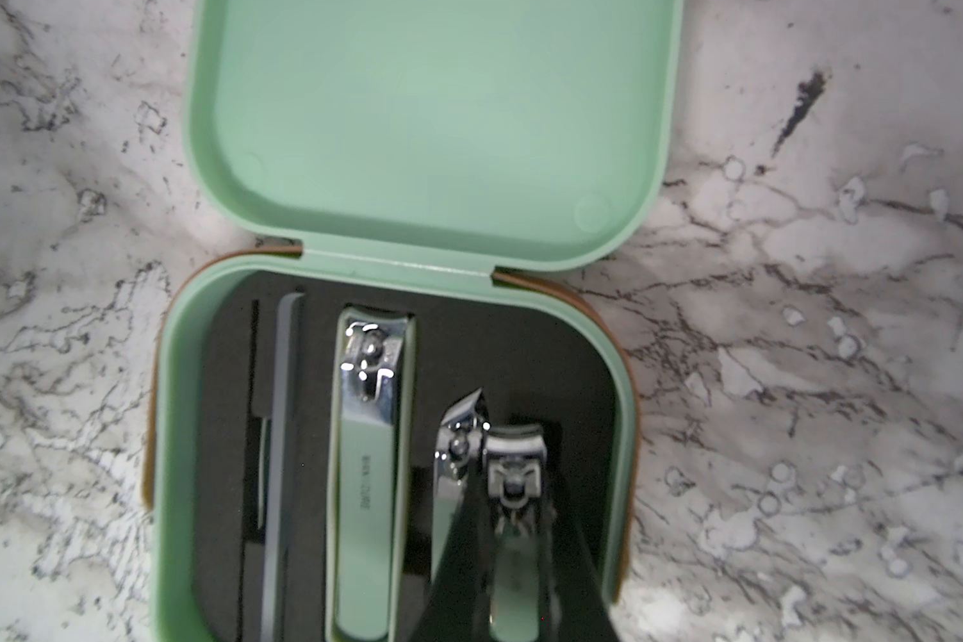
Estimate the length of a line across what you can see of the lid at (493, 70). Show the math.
Physical size ≈ 11.2 cm
Endpoints: (194, 52), (673, 82)
Size in pixels = sqrt((673 - 194)^2 + (82 - 52)^2) = 480 px
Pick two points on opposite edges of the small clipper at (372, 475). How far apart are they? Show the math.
Physical size ≈ 1.4 cm
Endpoints: (337, 473), (396, 478)
Size in pixels = sqrt((396 - 337)^2 + (478 - 473)^2) = 59 px
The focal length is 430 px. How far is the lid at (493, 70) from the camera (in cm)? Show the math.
Depth = focal length * physical size / size in pixels = 430 * 11.2 / 480 = 10.0 cm
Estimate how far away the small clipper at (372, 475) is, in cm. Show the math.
Depth = focal length * physical size / size in pixels = 430 * 1.4 / 59 = 10.2 cm
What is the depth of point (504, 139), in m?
0.101
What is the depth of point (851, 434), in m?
0.104
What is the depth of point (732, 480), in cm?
10.7
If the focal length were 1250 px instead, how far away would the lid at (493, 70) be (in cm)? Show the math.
Depth = focal length * physical size / size in pixels = 1250 * 11.2 / 480 = 29.2 cm
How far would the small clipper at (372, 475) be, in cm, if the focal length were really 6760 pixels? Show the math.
Depth = focal length * physical size / size in pixels = 6760 * 1.4 / 59 = 160.4 cm
